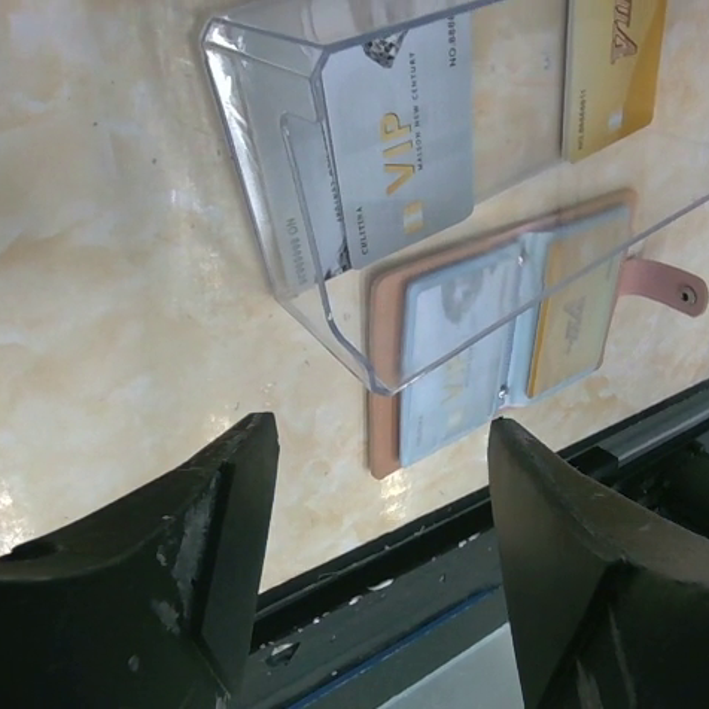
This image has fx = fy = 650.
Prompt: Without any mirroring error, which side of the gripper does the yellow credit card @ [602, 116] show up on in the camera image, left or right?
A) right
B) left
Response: A)

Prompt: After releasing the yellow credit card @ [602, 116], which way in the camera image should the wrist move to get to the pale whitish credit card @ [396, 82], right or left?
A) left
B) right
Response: A)

